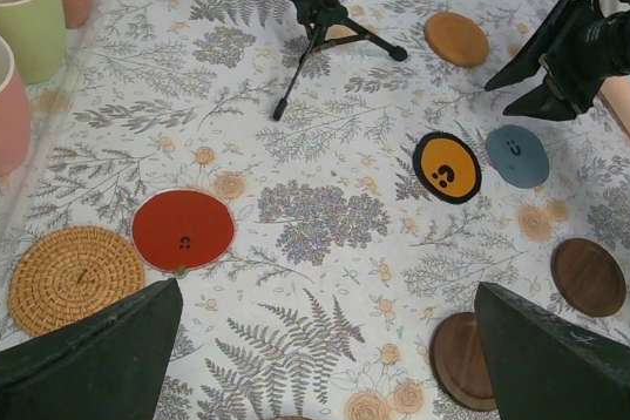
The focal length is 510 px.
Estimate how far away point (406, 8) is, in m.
0.659
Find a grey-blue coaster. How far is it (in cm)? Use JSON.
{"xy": [515, 150], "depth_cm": 59.9}
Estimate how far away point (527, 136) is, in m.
0.616
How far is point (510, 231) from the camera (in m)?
0.544
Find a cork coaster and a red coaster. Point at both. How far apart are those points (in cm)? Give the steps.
Cork coaster: at (80, 270), depth: about 40.1 cm
Red coaster: at (183, 223), depth: about 44.4 cm
Offset in the image plane: about 8.0 cm
Depth offset = 44.4 - 40.1 = 4.3 cm
Total distance = sqrt(offset in the image plane^2 + depth offset^2) = sqrt(8.0^2 + 4.3^2) = 9.1 cm
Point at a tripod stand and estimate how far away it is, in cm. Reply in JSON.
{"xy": [322, 13], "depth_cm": 51.4}
